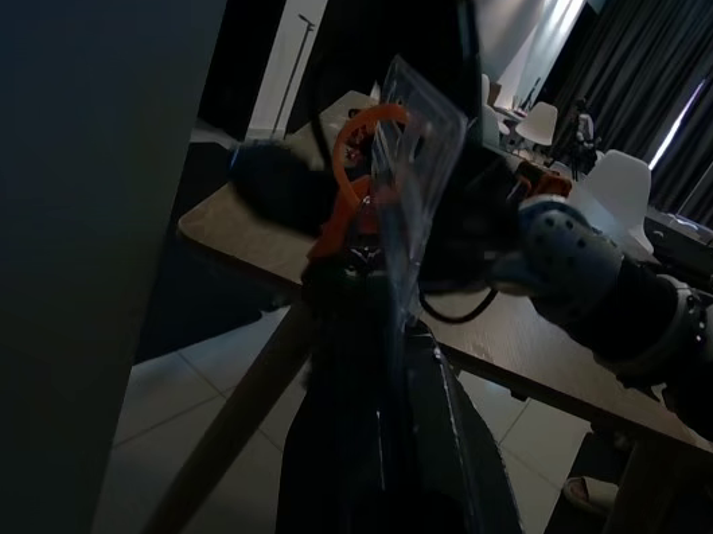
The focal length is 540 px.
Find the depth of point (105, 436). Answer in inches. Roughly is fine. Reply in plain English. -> Seen from the camera, point (105, 436) lies at a depth of 19 inches.
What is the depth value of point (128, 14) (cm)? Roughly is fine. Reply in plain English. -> Measured from the camera, point (128, 14) is 31 centimeters away.
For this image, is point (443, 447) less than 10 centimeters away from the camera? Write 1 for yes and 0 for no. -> 1
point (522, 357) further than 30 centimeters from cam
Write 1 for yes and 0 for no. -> 1
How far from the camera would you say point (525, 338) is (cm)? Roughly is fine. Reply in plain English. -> In camera coordinates, point (525, 338) has a depth of 49 centimeters.
